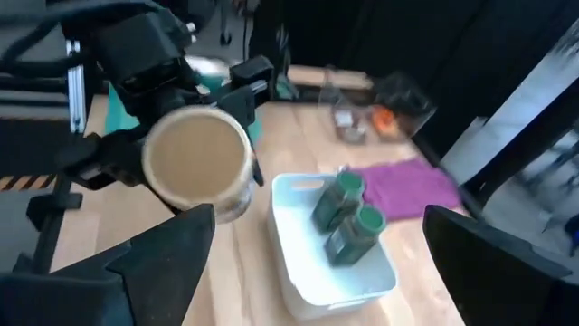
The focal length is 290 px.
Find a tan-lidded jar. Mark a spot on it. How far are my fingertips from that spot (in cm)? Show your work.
Where the fingertips would meet: pixel (319, 215), depth ≈ 10.9 cm
Tan-lidded jar: pixel (197, 153), depth ≈ 17.3 cm
Ahead = object depth - fingertip depth = 17.3 - 10.9 = 6.4 cm
Right of the fingertips ≈ -6.5 cm
Down from the fingertips ≈ -2.6 cm
Straight-line distance = √(ahead² + right² + down²) = √(6.4² + (-6.5)² + (-2.6)²) = 9.5 cm
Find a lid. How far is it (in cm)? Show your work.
Position in the image: (368, 218)
Opposite edges: (358, 210), (379, 232)
Apparent size = √((379 - 358)² + (232 - 210)²) = 30 px
Real size ≈ 3.8 cm
Distance from the camera = focal length · real size / apparent size = 290 · 3.8 / 30 = 36.7 cm
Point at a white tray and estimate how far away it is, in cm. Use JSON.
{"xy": [327, 290], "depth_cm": 42.1}
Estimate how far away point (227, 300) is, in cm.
38.2
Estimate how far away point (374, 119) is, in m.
0.763
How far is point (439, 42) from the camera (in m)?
1.443
